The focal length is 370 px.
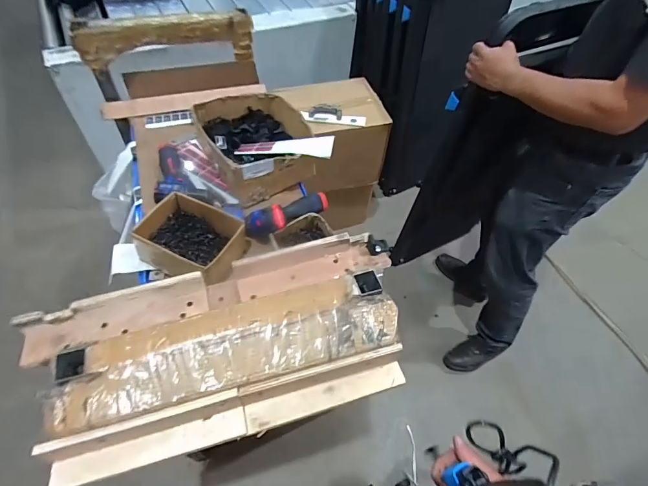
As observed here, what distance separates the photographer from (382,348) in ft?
1.86

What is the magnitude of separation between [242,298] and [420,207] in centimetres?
92.5

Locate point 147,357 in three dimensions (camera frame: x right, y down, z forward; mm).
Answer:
(-241, 156, 512)

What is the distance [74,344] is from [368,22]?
1.58 meters

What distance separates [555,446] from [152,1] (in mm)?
2329

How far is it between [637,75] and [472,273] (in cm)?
97.6

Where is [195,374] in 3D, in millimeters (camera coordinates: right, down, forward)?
(-175, 180, 512)

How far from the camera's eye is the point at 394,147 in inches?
66.39

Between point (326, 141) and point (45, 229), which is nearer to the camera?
point (326, 141)

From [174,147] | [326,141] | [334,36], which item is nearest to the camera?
[326,141]

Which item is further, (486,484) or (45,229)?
(45,229)

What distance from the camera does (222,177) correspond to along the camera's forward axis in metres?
1.02

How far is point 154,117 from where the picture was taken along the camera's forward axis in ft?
3.82

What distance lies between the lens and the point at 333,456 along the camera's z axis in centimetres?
116.5

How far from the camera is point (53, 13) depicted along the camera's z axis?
145.2 centimetres

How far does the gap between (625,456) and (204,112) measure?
1.74 m

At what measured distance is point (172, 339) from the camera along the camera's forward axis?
524mm

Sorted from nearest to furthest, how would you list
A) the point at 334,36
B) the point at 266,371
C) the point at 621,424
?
the point at 266,371
the point at 621,424
the point at 334,36

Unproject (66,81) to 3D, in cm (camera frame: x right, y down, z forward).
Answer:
(-87.3, -55.0, 127.3)

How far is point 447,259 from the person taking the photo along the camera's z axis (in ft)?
5.34

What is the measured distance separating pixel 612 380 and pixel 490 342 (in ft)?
1.60

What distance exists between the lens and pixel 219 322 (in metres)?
0.55

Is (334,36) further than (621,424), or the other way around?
(334,36)
